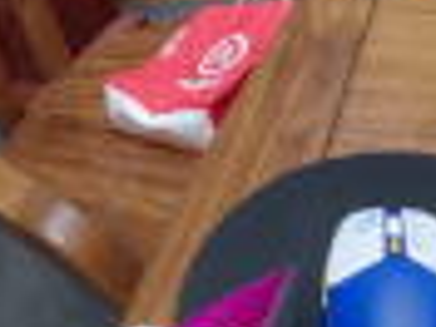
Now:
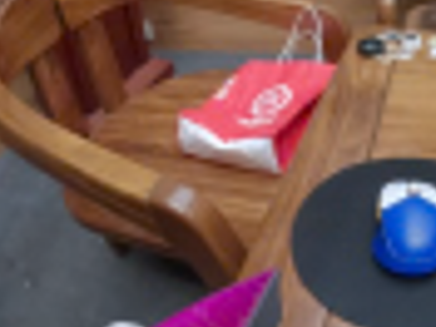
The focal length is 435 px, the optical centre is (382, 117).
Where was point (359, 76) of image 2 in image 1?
[324, 16]
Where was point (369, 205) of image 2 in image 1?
[315, 253]
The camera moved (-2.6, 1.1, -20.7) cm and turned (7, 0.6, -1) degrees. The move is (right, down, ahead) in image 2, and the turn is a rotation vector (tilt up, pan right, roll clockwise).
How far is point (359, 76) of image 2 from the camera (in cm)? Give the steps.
Same point in image 1: (324, 16)
Lens distortion: small
With the camera's turn undone = (324, 16) rotated by (-7, -0.6, 1) degrees = (322, 70)
Shift in x = 322 - 359 = -37 px
Pixels from centre = 322 - 382 = -60 px
Depth = (focal length * move right - pixels from centre * move ahead) / shift = (435 * (-2.6) - (-60) * (-20.7)) / (-37) = (-1131 - 1242) / (-37) = -2373 / (-37) = 64.1 cm
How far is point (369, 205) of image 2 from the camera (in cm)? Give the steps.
Same point in image 1: (315, 253)
Lens distortion: too large to triangulate
Depth by eye ~ 41.4 cm
